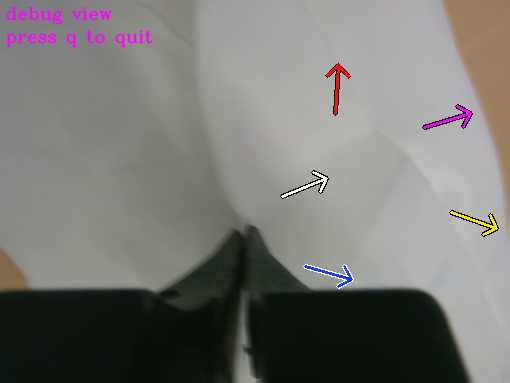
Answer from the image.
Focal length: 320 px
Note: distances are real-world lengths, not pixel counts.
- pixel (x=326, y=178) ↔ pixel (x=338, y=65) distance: 0.057 meters.
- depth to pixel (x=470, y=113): 0.191 meters.
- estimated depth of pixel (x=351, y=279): 0.188 meters.
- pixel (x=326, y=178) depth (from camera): 0.171 meters.
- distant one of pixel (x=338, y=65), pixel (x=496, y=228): Pixel (x=496, y=228).
